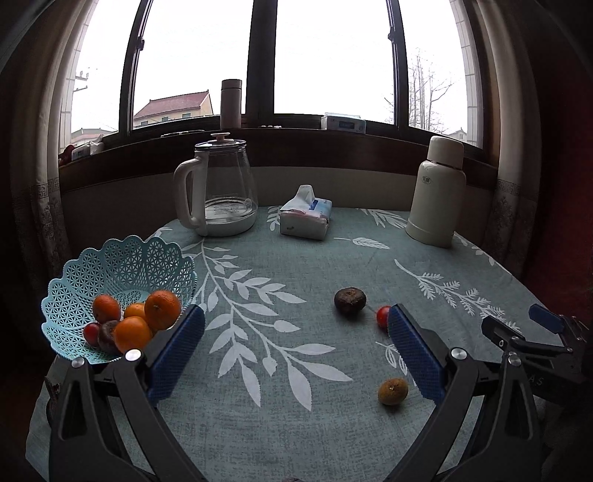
Operator: Does the spot at (170,402) sit beyond the 30 centimetres mark from the camera? Write 1 for yes and 0 for no.
Robot: 0
Operator: what depth is the spot at (255,168) at
A rough figure will do. Spell it out.
Robot: sixty-four centimetres
Operator: What is the distance between the camera and the light-blue lattice basket at (111,267)? A rough figure will do. Spell it out.
Robot: twenty-six centimetres
Operator: Distance from the light-blue lattice basket at (111,267) to the dark brown fruit at (349,299)? A rough figure will do. Spell it out.
Robot: thirty-four centimetres
Operator: in the picture how much farther away the slim bottle at (231,102) is than the cream thermos at (437,193)
A rough figure will do. Spell it out.
Robot: fourteen centimetres
Operator: In terms of distance to the camera, which is greater: the tissue pack at (305,219) or the dark brown fruit at (349,299)?
Robot: the tissue pack
